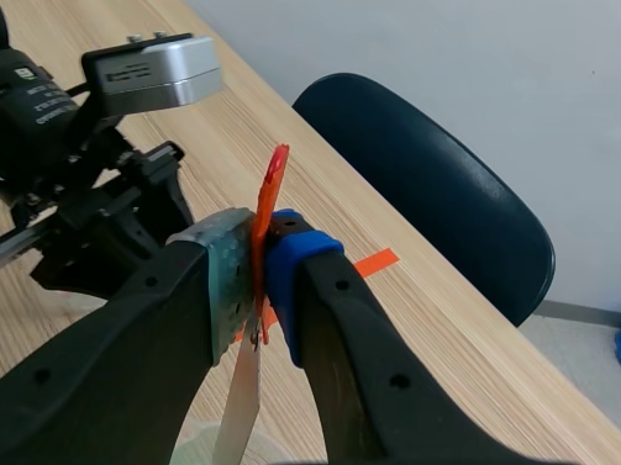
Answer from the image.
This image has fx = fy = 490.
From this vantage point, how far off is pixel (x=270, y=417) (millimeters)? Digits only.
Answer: 387
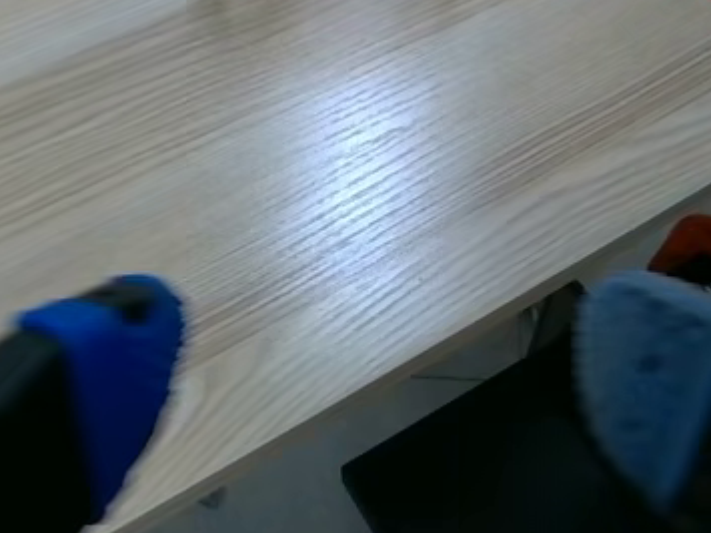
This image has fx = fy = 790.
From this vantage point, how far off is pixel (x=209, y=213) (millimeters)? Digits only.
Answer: 304
